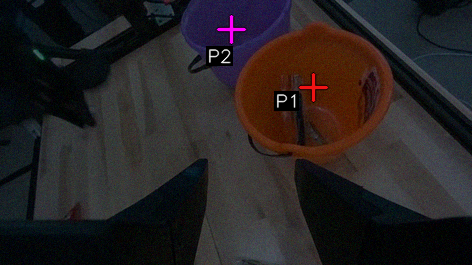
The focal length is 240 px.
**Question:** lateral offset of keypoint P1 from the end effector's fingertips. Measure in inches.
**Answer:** right by 4.2

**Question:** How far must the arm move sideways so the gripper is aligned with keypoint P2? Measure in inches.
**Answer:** left by 0.7

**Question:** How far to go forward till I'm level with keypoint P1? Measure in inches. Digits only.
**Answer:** 10.3

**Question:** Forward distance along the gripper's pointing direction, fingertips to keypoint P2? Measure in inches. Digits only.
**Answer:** 16.5

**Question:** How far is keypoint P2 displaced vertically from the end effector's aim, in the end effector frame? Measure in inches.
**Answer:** up by 3.0

